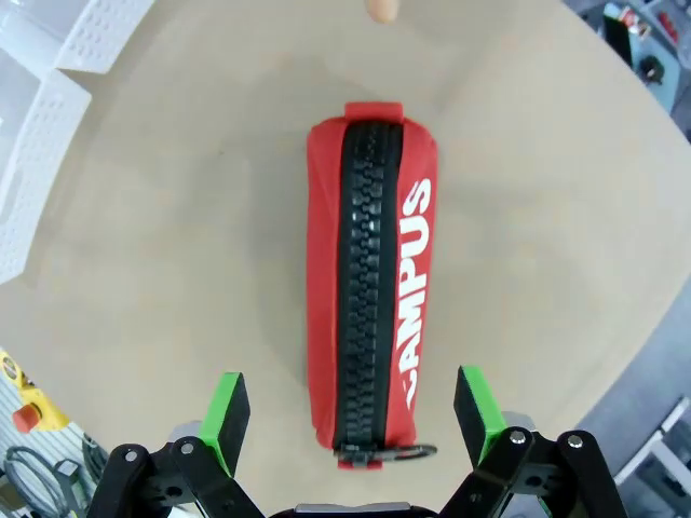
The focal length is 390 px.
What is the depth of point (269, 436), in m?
0.318
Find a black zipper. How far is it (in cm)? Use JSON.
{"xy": [373, 145], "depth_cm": 17.9}
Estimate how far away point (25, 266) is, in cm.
30.0
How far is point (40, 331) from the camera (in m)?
0.315
